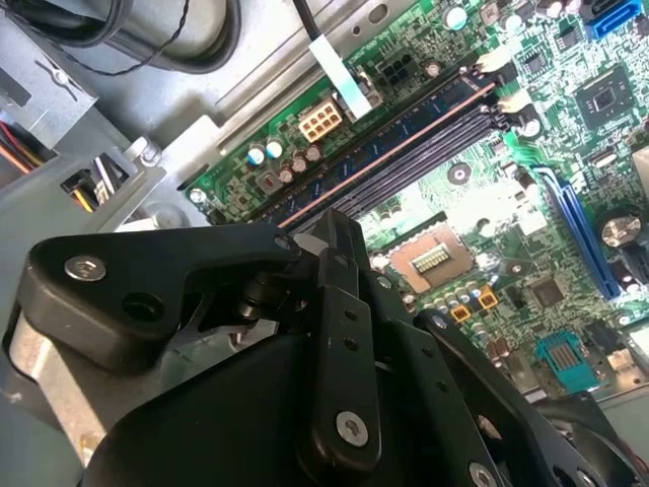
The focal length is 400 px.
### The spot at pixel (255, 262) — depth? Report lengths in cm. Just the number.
10.2

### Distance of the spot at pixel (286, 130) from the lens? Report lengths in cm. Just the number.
19.6

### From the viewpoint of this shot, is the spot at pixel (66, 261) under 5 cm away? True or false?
False.

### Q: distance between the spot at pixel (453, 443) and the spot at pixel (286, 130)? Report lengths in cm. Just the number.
16.1

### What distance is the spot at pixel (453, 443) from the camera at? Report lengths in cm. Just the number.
6.8

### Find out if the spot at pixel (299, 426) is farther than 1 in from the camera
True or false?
True.

